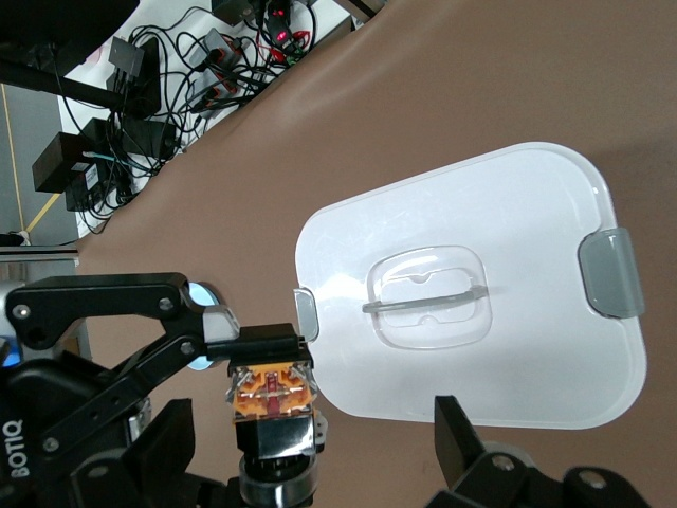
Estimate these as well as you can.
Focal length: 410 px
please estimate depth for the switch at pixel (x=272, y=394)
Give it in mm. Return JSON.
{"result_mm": 207}
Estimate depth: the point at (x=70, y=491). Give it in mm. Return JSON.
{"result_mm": 96}
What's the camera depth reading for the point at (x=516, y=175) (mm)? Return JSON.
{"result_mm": 343}
